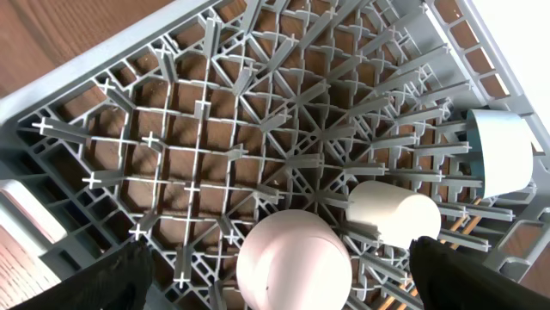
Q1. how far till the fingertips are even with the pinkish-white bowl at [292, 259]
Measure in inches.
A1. 4.6 in

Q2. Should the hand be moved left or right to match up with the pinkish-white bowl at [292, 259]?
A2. Right

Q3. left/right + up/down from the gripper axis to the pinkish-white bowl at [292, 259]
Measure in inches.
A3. 0.6 in right, 4.9 in down

